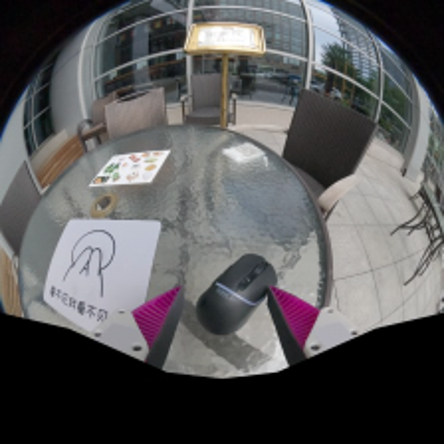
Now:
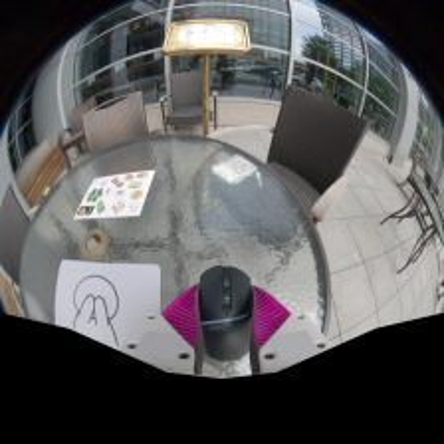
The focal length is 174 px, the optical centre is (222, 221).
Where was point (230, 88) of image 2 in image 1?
[251, 93]
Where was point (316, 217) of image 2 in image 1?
[323, 207]
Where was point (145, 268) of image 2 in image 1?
[148, 224]
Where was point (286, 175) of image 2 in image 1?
[298, 175]
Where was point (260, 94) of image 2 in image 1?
[280, 100]
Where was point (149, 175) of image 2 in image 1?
[164, 154]
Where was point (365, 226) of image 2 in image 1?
[376, 235]
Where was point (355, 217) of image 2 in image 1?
[366, 225]
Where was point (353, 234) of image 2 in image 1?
[363, 242]
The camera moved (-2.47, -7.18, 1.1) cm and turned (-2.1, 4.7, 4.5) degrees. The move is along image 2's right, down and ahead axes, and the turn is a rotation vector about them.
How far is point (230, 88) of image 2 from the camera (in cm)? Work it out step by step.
In image 1: (251, 93)
Lens distortion: too large to triangulate
Depth ~ 216.0 cm
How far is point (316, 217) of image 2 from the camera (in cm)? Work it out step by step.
In image 1: (323, 207)
Lens distortion: too large to triangulate
Depth ~ 48.7 cm
